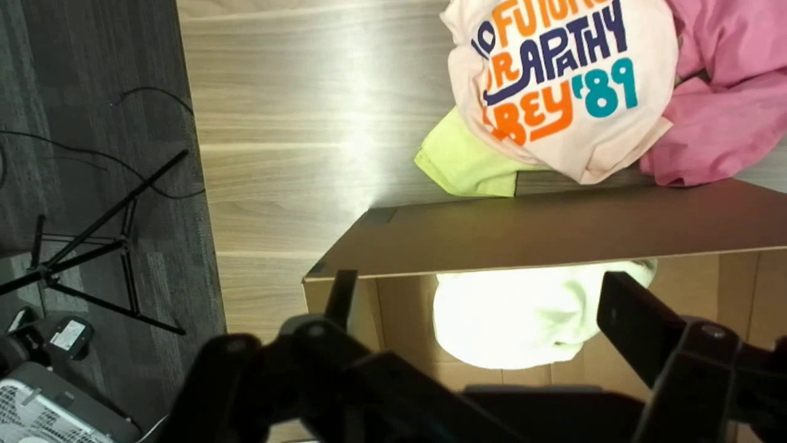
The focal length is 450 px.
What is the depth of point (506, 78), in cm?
50.1
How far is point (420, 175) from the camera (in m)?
0.623
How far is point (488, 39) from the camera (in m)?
0.492
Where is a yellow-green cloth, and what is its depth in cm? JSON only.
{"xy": [465, 167], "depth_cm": 59.5}
